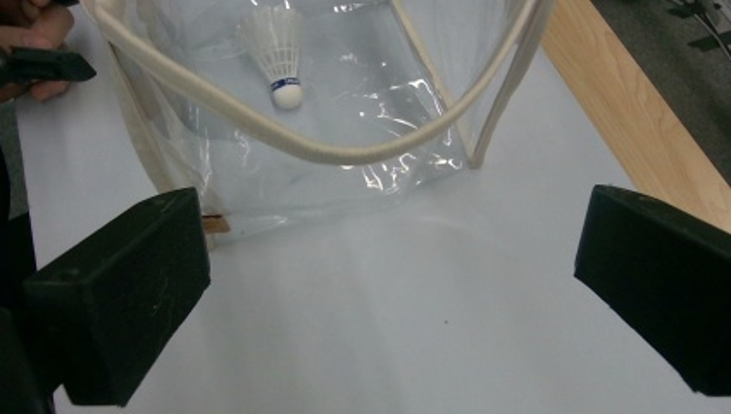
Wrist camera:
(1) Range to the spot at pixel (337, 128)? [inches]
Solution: approximately 13.4in
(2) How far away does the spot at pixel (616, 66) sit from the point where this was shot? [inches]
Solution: approximately 15.2in
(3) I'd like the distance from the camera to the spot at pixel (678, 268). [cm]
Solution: approximately 6.6cm
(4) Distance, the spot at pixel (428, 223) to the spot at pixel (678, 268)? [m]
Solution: approximately 0.248m
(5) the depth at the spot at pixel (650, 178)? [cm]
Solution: approximately 34.7cm
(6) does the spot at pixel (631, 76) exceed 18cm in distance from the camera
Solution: yes
